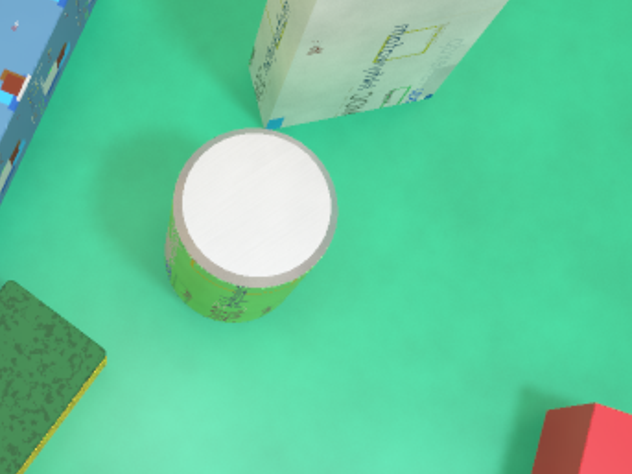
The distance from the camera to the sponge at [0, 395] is 19 inches.
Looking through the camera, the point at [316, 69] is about 20 inches away.
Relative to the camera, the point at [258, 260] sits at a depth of 17 inches.
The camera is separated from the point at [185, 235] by 17 inches.
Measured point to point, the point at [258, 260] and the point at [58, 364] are 5 inches apart.
